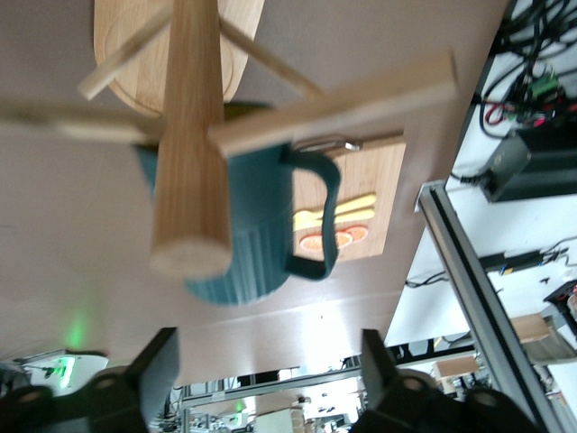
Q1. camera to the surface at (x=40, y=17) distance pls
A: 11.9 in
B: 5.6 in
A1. A

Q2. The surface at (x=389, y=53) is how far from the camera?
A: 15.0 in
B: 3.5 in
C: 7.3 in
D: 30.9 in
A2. A

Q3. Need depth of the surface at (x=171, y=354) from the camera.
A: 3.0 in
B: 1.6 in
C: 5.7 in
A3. C

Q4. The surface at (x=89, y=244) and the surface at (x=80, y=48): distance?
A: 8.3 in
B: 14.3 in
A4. B

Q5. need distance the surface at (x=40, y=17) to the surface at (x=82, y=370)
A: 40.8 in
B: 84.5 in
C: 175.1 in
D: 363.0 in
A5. A

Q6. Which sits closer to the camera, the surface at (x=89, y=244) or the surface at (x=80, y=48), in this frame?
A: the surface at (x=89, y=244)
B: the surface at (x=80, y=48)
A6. B

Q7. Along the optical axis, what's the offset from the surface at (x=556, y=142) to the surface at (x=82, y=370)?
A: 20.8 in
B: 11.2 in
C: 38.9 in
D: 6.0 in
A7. A

